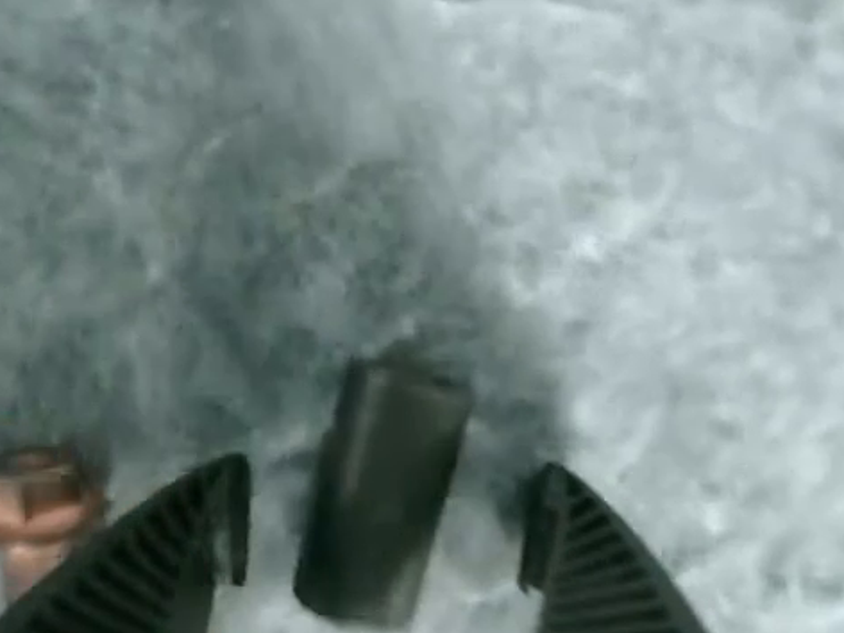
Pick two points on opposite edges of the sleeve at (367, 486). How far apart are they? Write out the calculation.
Real span ≈ 1.9 cm
Endpoints: (314, 471), (442, 508)
Apparent span = √((442 - 314)² + (508 - 471)²) = 133 px
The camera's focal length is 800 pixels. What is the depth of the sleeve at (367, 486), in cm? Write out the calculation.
Depth = focal length × real span / apparent span = 800 × 1.9 / 133 = 11.4 cm
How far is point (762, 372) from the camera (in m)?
0.118
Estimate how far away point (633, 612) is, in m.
0.089
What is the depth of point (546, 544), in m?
0.102
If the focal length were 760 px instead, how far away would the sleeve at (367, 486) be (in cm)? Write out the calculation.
Depth = focal length × real span / apparent span = 760 × 1.9 / 133 = 10.9 cm
